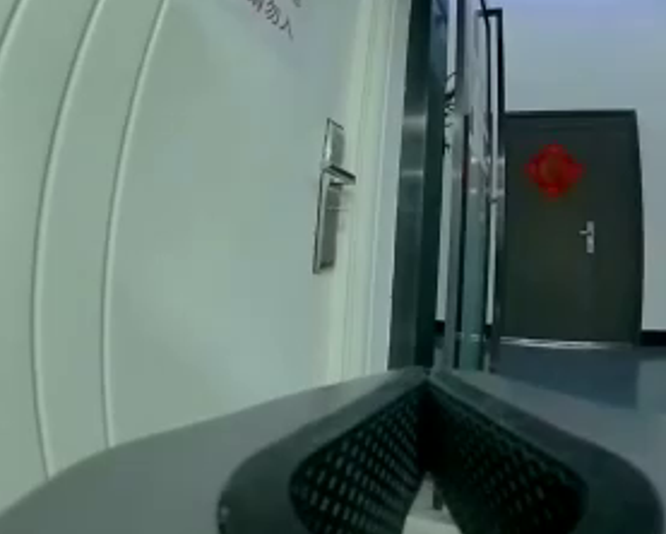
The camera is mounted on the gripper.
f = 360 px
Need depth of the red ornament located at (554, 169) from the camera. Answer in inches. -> About 116.4 in from the camera.
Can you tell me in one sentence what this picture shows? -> A dark gripper with perforated fingers is in front of a white door with a metal handle, with a glass door frame beside it and a dark door bearing a red decoration in the background.
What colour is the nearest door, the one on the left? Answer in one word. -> White
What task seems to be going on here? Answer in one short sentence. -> The gripper may be about to open a door, though it isn't touching anything yet.
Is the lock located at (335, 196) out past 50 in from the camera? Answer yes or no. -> no
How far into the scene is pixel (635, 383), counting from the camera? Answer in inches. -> Its depth is about 82.4 in.
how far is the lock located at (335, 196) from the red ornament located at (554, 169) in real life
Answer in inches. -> Around 122.6 in, point to point.
